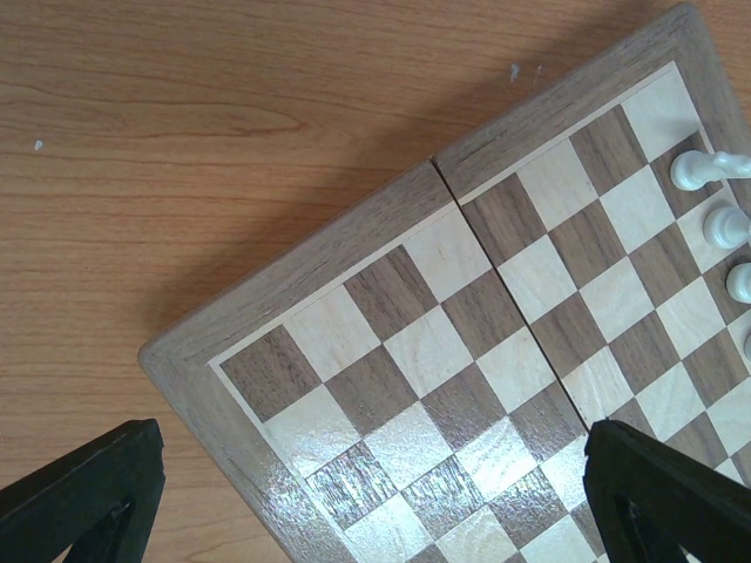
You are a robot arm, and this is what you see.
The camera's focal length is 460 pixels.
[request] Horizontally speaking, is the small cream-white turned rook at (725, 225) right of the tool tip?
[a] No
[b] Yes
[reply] b
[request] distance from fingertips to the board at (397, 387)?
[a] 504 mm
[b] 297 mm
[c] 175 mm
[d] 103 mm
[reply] d
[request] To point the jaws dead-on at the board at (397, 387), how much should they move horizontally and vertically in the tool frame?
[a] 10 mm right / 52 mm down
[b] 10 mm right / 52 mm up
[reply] a
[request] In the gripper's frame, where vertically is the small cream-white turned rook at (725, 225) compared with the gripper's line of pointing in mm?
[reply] 7 mm up
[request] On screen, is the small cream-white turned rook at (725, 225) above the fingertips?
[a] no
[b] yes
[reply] b
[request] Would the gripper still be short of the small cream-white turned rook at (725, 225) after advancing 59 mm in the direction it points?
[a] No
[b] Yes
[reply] b
